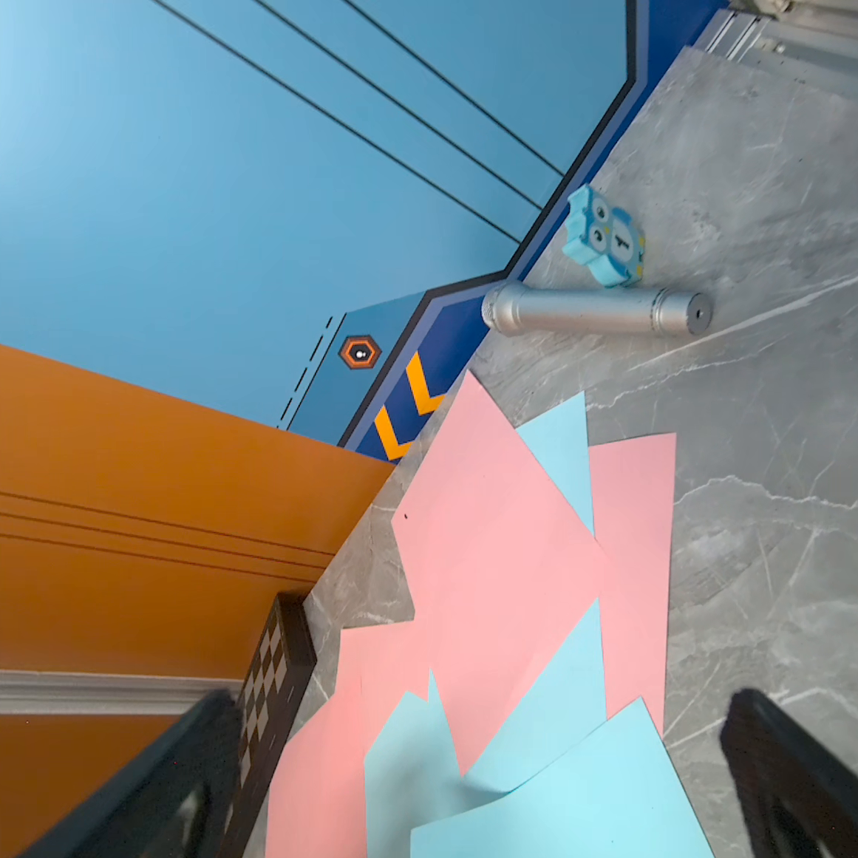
### Would the light blue paper at (598,820) require a move to the left to line up with the stationary gripper?
Yes

### When the light blue paper at (598,820) is moved over to the metal cylinder at (520,309), does it end up farther from the camera or closer to it?
Farther

### With the metal cylinder at (520,309) as the fixed target, is the light blue paper at (598,820) moved down or up in the image?
Up

### Along the image's horizontal axis, which side of the jaws does the metal cylinder at (520,309) fall on?
Right

